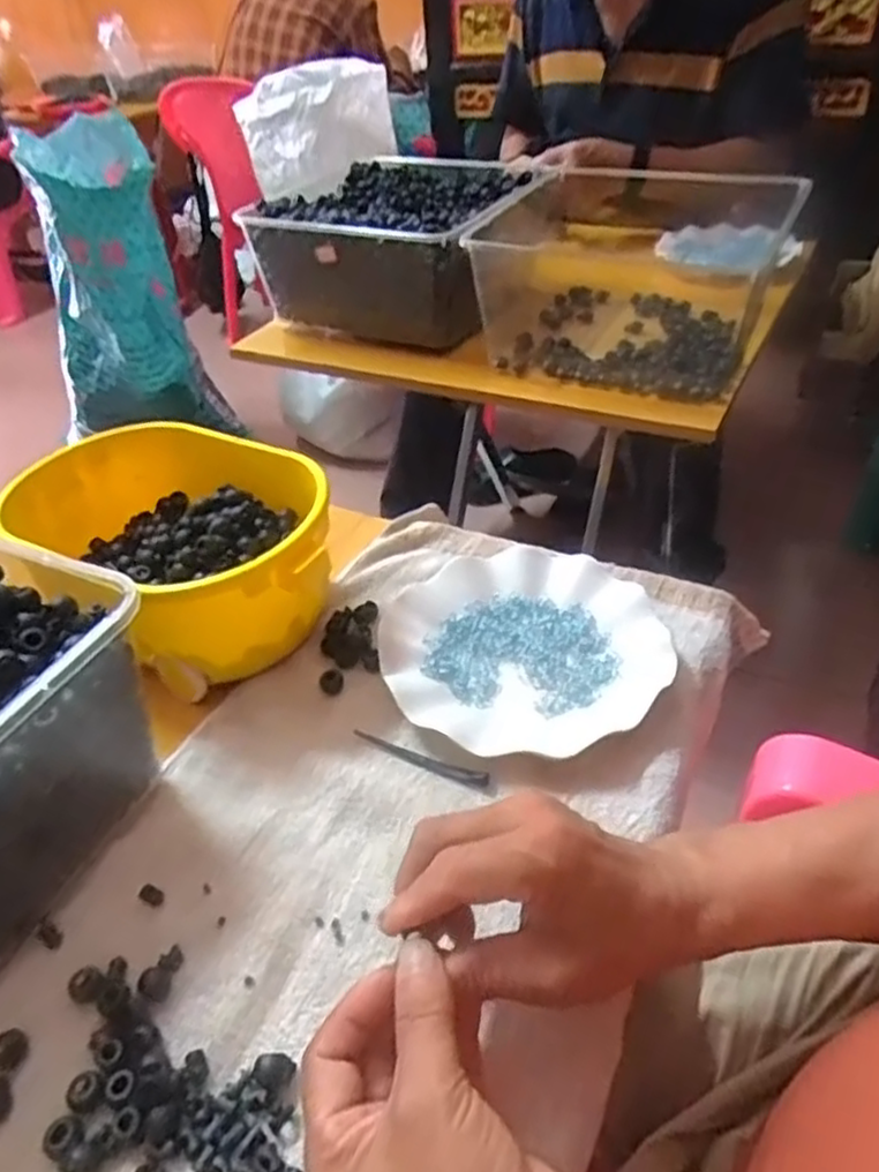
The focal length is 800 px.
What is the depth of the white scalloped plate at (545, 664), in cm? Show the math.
Edge pixels: (378, 651), (676, 651)
Actual size ≈ 19.8 cm
Size in the image = 676 - 378 = 298 px
Depth = focal length * actual size / size in the image = 800 * 19.8 / 298 = 53.2 cm
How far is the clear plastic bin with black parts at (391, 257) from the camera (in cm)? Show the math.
Edge pixels: (238, 220), (544, 176)
Actual size ≈ 38.1 cm
Size in the image = sqrt((544 - 238)^2 + (220 - 176)^2) = 309 px
Depth = focal length * actual size / size in the image = 800 * 38.1 / 309 = 98.6 cm
